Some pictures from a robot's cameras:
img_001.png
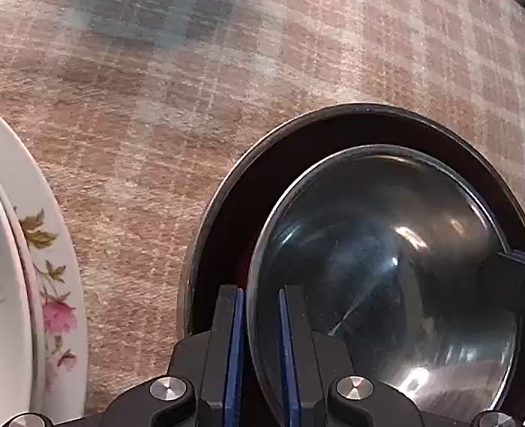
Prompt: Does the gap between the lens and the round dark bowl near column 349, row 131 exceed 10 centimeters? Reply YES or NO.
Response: YES

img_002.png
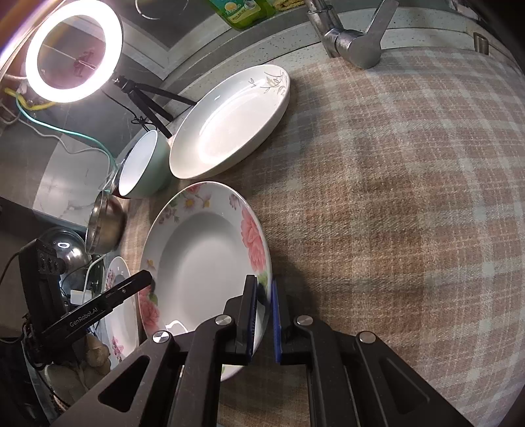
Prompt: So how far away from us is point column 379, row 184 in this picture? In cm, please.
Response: 12.5

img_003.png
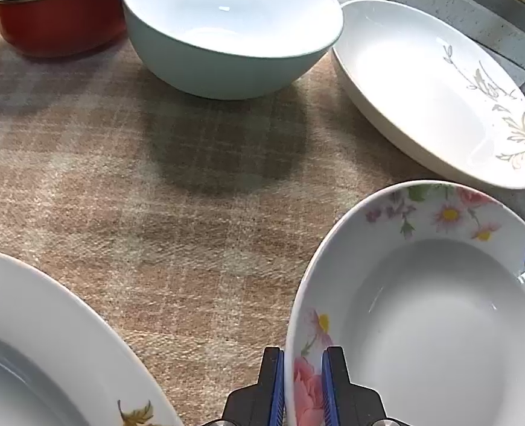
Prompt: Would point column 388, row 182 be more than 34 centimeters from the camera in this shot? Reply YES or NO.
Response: NO

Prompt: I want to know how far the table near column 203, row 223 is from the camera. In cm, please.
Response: 16.2

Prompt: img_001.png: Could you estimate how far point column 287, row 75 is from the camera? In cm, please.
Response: 22.6

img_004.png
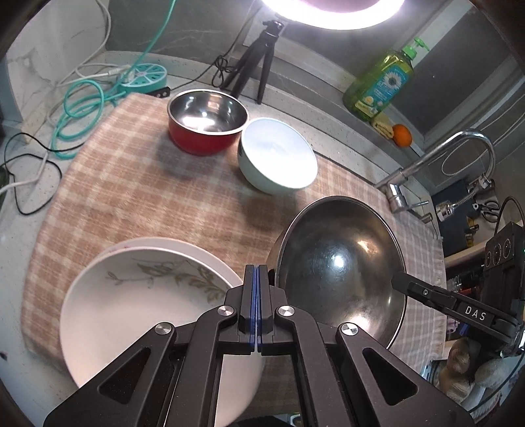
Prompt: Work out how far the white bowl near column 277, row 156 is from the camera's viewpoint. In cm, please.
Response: 27.5

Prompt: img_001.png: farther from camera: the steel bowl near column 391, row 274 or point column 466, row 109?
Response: point column 466, row 109

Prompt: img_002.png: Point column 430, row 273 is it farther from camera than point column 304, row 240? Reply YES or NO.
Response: NO

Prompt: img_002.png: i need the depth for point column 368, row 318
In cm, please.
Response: 10.9

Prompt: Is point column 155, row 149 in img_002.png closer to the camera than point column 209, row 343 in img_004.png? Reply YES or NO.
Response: NO

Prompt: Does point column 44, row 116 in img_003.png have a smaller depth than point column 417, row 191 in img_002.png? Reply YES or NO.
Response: NO

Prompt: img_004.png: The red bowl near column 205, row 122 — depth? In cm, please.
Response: 26.8

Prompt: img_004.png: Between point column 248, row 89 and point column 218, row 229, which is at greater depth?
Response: point column 248, row 89

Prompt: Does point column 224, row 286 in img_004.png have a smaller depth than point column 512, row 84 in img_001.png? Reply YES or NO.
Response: YES

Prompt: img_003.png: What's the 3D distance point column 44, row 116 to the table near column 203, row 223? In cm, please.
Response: 10.9

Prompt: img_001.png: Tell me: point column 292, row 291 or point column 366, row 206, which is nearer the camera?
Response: point column 292, row 291

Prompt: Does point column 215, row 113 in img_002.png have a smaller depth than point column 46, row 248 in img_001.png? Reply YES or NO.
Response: NO

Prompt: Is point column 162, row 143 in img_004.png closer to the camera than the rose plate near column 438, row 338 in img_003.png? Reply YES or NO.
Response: NO

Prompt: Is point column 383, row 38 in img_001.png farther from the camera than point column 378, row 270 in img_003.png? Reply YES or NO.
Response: YES

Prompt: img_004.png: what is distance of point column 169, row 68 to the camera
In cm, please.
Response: 34.1

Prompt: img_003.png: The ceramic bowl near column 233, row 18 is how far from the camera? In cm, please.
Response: 18.7

